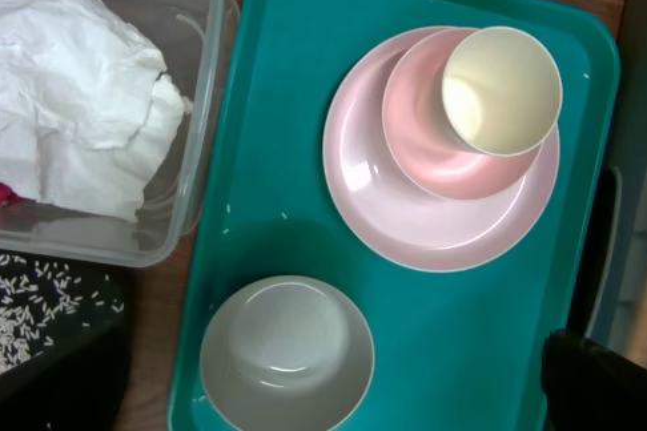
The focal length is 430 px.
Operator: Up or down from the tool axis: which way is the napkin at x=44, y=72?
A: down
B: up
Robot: B: up
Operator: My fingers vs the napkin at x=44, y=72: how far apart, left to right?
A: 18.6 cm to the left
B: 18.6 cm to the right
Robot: A: 18.6 cm to the left
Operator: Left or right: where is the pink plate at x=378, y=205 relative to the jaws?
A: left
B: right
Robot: B: right
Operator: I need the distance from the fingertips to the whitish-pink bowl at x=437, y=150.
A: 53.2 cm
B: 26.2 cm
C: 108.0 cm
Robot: B: 26.2 cm
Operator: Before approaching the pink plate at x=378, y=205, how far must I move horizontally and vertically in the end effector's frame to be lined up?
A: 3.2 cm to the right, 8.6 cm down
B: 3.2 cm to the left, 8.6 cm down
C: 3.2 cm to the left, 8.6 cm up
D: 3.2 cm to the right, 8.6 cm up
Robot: A: 3.2 cm to the right, 8.6 cm down
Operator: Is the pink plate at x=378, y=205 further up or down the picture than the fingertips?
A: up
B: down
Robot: A: up
